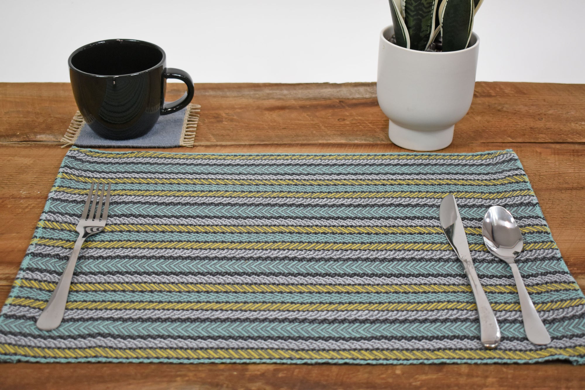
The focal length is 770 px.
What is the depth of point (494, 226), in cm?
72.4
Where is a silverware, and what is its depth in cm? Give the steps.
Position in the image: (465, 258)
Edges: (444, 197), (495, 347)
Span in the image = sqrt((495 - 444)^2 + (347 - 197)^2) = 158 px
Physical span: about 14.2 cm
Depth = focal length * physical span / span in the image = 770 * 14.2 / 158 = 69.2 cm
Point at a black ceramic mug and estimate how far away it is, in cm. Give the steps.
Position in the image: (124, 86)
Edges: (69, 74), (189, 101)
Span in the image = sqrt((189 - 69)^2 + (101 - 74)^2) = 123 px
Physical span: about 13.5 cm
Depth = focal length * physical span / span in the image = 770 * 13.5 / 123 = 84.5 cm
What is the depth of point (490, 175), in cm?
79.7
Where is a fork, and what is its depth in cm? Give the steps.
Position in the image: (84, 230)
Edges: (45, 329), (104, 184)
Span in the image = sqrt((104 - 45)^2 + (329 - 184)^2) = 157 px
Physical span: about 13.6 cm
Depth = focal length * physical span / span in the image = 770 * 13.6 / 157 = 66.7 cm
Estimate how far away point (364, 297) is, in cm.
66.4
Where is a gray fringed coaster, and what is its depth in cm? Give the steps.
Position in the image: (154, 138)
Edges: (60, 139), (196, 128)
Span in the image = sqrt((196 - 60)^2 + (139 - 128)^2) = 136 px
Physical span: about 15.5 cm
Depth = focal length * physical span / span in the image = 770 * 15.5 / 136 = 87.8 cm
